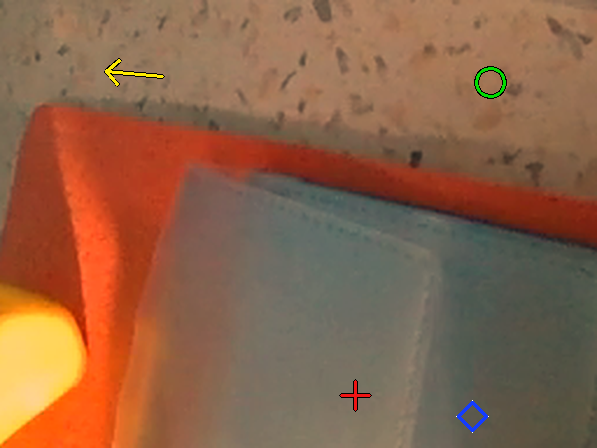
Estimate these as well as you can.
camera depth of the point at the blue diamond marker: 9.9 cm
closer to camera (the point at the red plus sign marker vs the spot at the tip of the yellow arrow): the point at the red plus sign marker
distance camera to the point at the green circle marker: 11.4 cm
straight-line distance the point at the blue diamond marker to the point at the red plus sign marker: 1.7 cm
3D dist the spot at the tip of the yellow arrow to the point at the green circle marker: 8.2 cm
